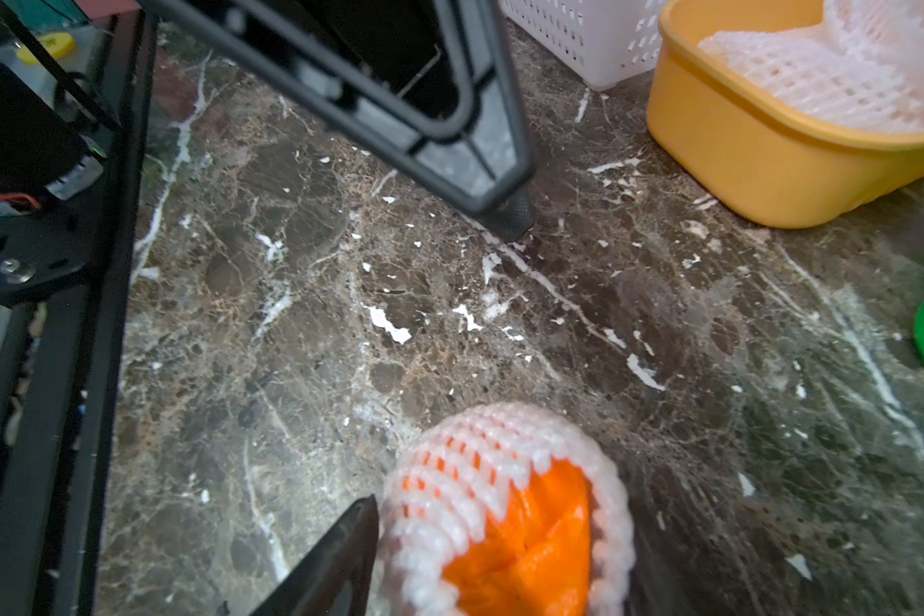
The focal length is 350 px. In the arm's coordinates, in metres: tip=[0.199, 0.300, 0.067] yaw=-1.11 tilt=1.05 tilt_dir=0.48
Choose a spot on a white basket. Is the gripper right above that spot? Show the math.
White basket: at (599, 33)
Where the gripper would land: (492, 513)
Error right in the picture ≈ 0.076 m
Error up in the picture ≈ 0.283 m
Picture right, in the arm's axes = (cos(yaw), sin(yaw)) = (cos(-1.11), sin(-1.11)) = (0.445, -0.896)
Picture up, in the arm's axes = (-sin(yaw), cos(yaw)) = (0.896, 0.445)
Move = error right · picture right + error up · picture up = 0.076 · (0.445, -0.896) + 0.283 · (0.896, 0.445) = (0.287, 0.058) m
Goal = tip + move = (0.199, 0.300) + (0.287, 0.058) = (0.486, 0.358) m
Distance to move = √(0.287² + 0.058²) = 0.293 m
Lined up (within 0.02 m)? 0.293 ≥ 0.02, so no
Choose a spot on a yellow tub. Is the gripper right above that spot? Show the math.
Yellow tub: at (788, 168)
Where the gripper would land: (492, 513)
Error right in the picture ≈ 0.149 m
Error up in the picture ≈ 0.146 m
Picture right, in the arm's axes = (cos(yaw), sin(yaw)) = (cos(-1.11), sin(-1.11)) = (0.445, -0.896)
Picture up, in the arm's axes = (-sin(yaw), cos(yaw)) = (0.896, 0.445)
Move = error right · picture right + error up · picture up = 0.149 · (0.445, -0.896) + 0.146 · (0.896, 0.445) = (0.197, -0.069) m
Goal = tip + move = (0.199, 0.300) + (0.197, -0.069) = (0.396, 0.231) m
Distance to move = √(0.197² + (-0.069)²) = 0.209 m
Lined up (within 0.02 m)? 0.209 ≥ 0.02, so no
